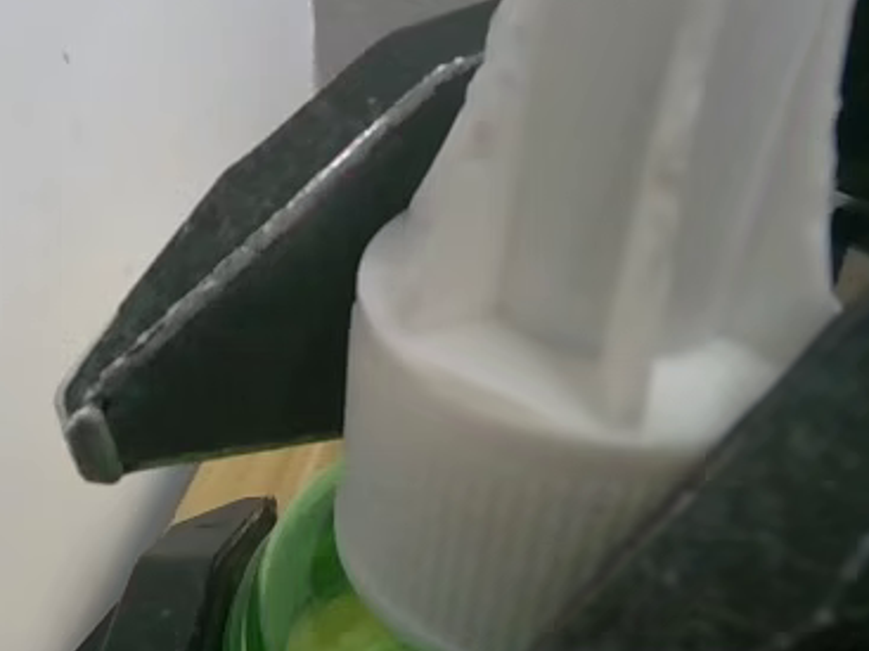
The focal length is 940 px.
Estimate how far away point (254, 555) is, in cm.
7.1
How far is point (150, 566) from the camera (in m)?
0.07
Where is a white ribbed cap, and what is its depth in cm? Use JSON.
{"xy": [488, 394], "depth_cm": 5.1}
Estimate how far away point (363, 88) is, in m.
0.07
